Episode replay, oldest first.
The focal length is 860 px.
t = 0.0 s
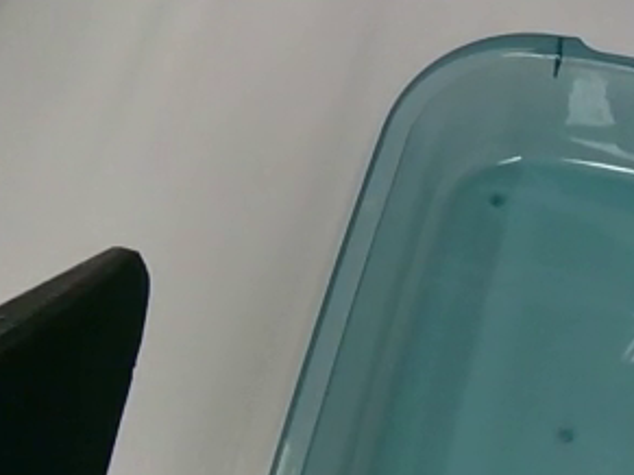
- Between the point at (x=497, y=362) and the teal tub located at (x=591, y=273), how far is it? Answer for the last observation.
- About 0.073m
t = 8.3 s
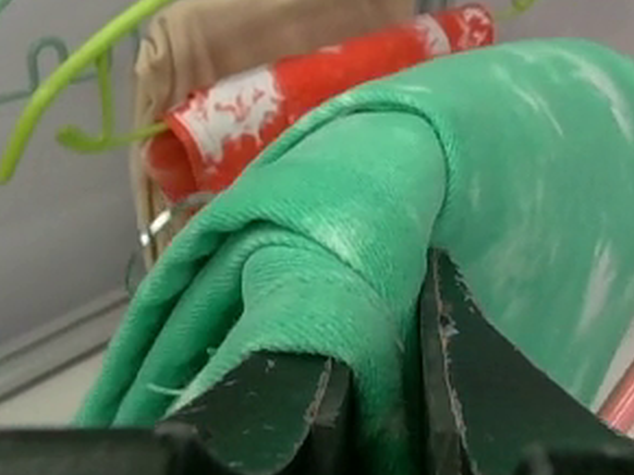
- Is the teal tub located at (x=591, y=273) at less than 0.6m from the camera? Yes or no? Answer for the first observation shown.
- Yes
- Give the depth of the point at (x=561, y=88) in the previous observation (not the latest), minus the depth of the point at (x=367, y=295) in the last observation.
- 0.331m
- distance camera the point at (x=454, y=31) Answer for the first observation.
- About 0.524m
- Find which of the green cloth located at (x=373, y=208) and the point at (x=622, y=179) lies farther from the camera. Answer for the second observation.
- The point at (x=622, y=179)
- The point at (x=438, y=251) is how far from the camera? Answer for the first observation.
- About 0.479m
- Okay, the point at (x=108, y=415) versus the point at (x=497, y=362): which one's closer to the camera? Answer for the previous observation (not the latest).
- The point at (x=108, y=415)
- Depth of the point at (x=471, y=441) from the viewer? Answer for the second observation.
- About 0.070m
